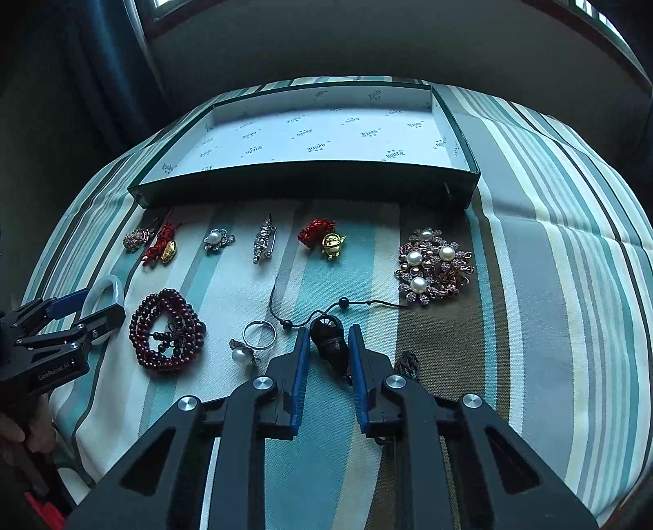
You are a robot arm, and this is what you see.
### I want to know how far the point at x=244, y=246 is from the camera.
Roughly 6.7 in.

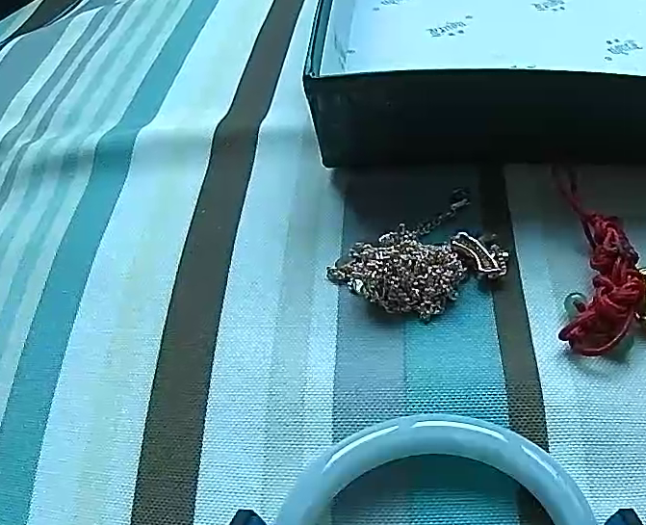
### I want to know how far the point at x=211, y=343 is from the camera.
Roughly 6.1 in.

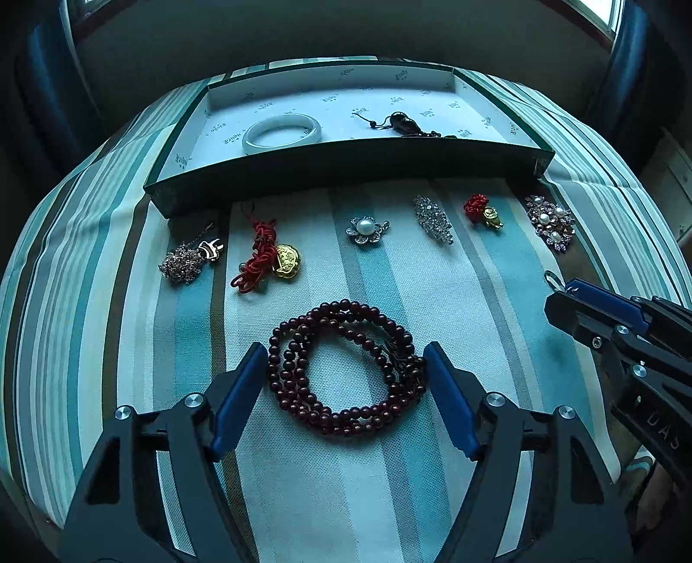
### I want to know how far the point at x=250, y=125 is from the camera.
Roughly 8.8 in.

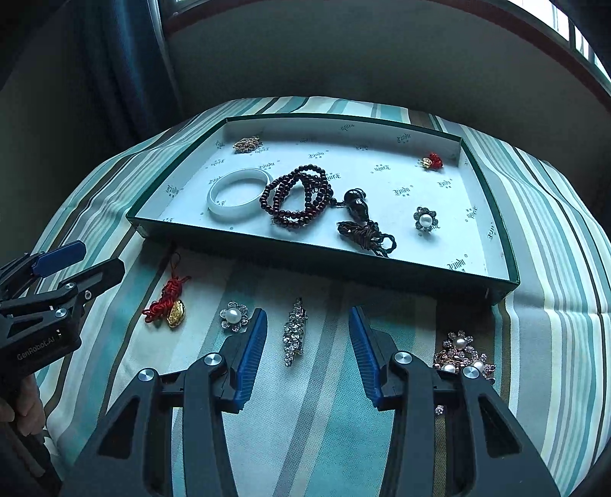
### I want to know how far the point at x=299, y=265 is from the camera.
Roughly 6.2 in.

